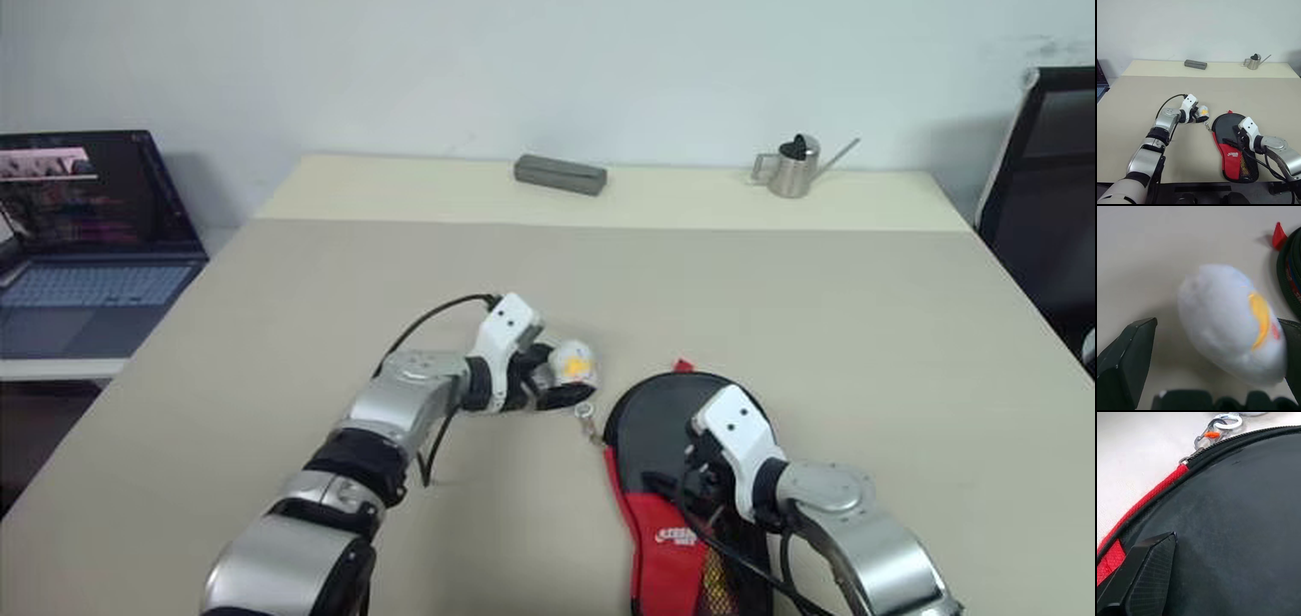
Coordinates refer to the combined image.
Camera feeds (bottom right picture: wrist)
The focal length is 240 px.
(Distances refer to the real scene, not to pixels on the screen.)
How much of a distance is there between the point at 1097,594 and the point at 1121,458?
11.0 centimetres

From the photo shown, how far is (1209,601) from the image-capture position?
0.305ft

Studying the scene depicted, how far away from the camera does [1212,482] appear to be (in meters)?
0.118

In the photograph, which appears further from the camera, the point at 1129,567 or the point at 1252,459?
the point at 1252,459

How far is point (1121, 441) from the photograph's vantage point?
0.538ft

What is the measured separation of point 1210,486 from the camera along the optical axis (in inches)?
4.60

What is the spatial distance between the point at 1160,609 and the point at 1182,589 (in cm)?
1.7

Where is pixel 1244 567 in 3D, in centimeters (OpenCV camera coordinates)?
(1.9, 2.2, 9.8)

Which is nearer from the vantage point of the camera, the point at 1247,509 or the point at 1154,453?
the point at 1247,509

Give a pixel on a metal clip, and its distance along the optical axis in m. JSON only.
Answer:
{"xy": [1219, 426], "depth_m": 0.155}

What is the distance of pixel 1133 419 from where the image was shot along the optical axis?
0.573ft

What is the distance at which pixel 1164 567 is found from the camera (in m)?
0.088

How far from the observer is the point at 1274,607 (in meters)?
0.089

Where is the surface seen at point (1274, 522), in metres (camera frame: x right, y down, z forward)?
(0.035, 0.004, 0.106)

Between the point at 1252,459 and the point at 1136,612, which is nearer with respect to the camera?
the point at 1136,612

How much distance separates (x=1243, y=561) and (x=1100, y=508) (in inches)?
3.30

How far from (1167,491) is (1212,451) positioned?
32 millimetres

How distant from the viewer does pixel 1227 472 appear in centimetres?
11.9
